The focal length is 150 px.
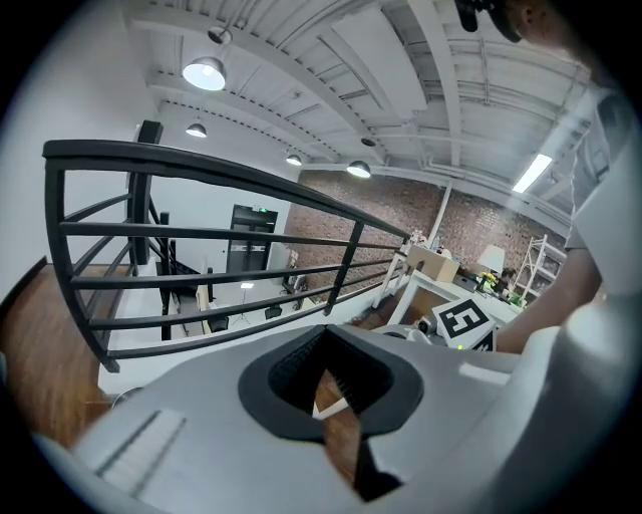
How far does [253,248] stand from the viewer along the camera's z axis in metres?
6.49

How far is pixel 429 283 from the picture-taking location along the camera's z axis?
737 millimetres

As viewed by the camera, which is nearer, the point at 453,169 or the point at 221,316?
the point at 221,316

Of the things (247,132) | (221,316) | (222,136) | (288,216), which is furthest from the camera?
(288,216)

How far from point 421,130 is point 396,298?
10.269 ft

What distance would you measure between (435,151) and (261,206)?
5.97 meters

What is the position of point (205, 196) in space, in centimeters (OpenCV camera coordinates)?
(-389.1, -188.2, 413.8)

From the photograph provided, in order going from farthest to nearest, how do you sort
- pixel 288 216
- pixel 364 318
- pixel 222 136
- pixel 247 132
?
pixel 288 216 → pixel 247 132 → pixel 222 136 → pixel 364 318

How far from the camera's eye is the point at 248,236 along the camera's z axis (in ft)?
1.76

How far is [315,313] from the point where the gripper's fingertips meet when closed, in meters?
1.16

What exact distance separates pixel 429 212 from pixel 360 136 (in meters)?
2.33

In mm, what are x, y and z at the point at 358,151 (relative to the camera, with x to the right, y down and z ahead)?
(1149, -3208, 4189)

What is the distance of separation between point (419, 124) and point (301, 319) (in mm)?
3549

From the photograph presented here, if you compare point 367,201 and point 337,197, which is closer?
point 367,201

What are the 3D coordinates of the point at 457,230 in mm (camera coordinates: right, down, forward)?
(3001, -495, 2673)

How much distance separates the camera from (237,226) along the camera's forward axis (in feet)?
18.07

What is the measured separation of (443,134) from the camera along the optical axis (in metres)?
1.88

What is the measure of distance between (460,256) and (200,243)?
763.2 cm

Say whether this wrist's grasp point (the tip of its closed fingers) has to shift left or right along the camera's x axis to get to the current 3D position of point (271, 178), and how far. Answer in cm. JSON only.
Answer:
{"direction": "left", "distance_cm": 18.5}

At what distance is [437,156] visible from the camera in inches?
103.05

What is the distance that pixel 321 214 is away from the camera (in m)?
5.48

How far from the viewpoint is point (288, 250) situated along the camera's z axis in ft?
21.39

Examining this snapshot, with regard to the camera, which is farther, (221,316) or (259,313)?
(259,313)

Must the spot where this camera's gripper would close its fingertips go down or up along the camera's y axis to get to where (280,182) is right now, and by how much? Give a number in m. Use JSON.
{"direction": "up", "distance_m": 0.311}

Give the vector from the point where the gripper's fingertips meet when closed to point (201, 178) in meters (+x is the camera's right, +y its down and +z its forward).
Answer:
(-0.362, -0.272, 0.237)

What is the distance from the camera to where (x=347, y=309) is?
140.9cm

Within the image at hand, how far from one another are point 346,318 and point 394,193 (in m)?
3.62
